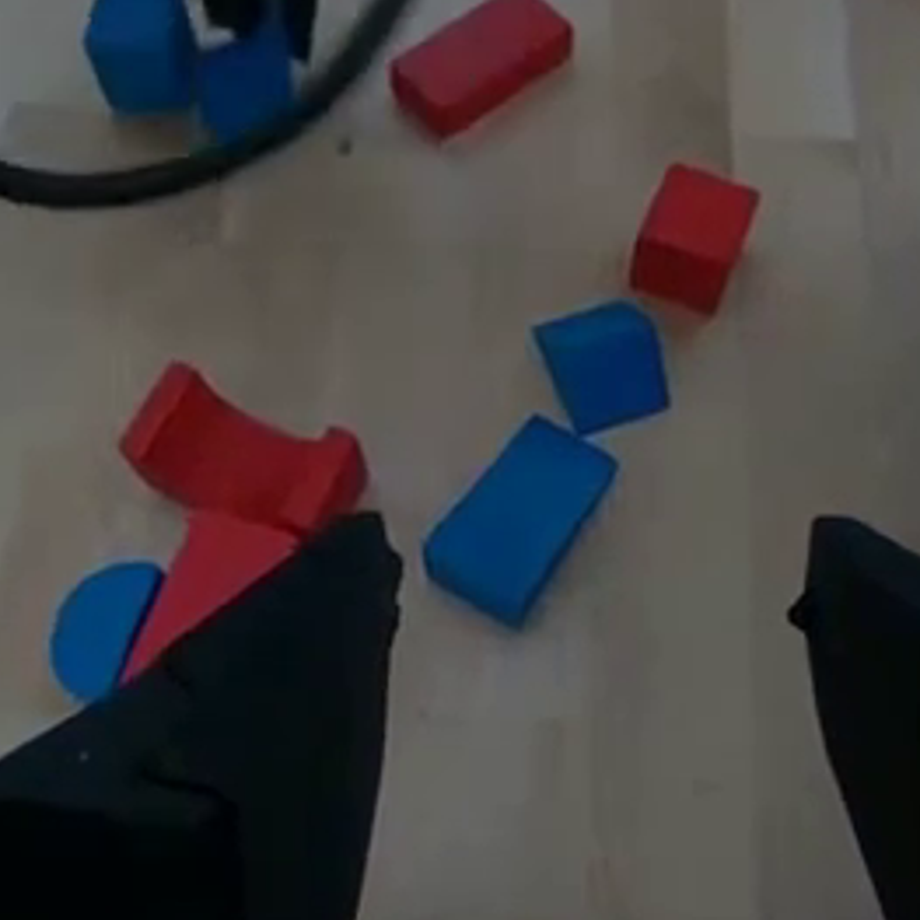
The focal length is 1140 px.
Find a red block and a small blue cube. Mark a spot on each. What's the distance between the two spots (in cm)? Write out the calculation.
Red block: at (505, 47), depth ≈ 39.8 cm
Small blue cube: at (138, 40), depth ≈ 37.8 cm
Gap in the image plane ≈ 12.3 cm
Depth gap = 39.8 − 37.8 = 2.0 cm
Distance = √(gap in the image plane² + depth gap²) = √(12.3² + 2.0²) = 12.5 cm
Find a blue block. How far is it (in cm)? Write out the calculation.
Position in the image: (494, 547)
Opposite edges: (472, 487), (567, 547)
Size in pixels = √((567 − 472)² + (547 − 487)²) = 112 px
True size ≈ 3.1 cm
Depth = focal length × true size / size in pixels = 1140 × 3.1 / 112 = 31.6 cm
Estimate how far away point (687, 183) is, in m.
0.35
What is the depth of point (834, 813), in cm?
29.5
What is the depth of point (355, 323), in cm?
36.4
